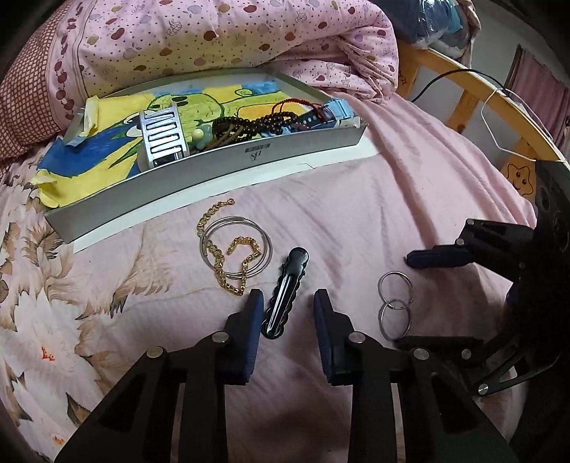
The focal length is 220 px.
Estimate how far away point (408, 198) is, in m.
0.20
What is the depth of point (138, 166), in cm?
16.2
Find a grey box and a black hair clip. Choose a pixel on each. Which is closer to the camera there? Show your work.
Grey box: at (249, 152), depth: about 16.7 cm
Black hair clip: at (285, 291), depth: about 12.1 cm
Compare the depths: 12.1 < 16.7
Answer: black hair clip
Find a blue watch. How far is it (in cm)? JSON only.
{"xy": [328, 114], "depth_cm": 19.9}
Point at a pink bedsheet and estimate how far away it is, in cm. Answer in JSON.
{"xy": [356, 213], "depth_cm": 17.1}
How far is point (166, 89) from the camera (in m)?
0.25
